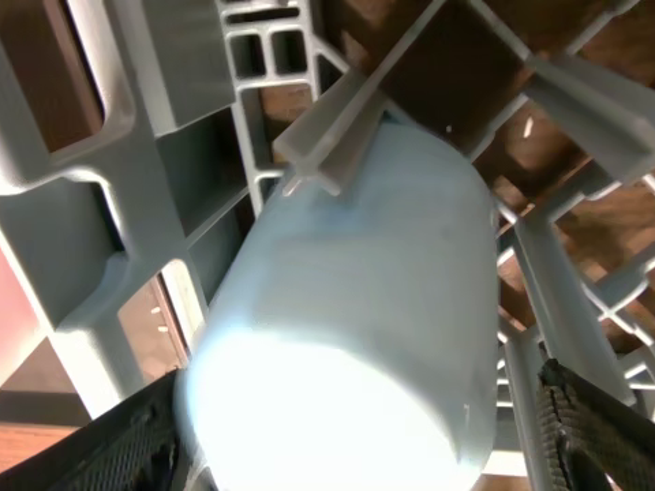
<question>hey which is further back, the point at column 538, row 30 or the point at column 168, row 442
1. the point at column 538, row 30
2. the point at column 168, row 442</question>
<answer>1</answer>
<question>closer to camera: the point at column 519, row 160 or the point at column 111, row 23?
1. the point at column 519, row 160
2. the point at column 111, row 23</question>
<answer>2</answer>
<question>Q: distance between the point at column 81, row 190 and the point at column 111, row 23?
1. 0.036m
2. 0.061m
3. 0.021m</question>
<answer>1</answer>
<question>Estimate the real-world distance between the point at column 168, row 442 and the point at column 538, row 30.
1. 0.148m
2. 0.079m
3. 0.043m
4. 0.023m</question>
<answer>1</answer>
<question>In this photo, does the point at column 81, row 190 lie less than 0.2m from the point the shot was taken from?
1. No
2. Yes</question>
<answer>2</answer>
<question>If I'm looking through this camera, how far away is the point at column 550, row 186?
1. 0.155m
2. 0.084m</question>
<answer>1</answer>
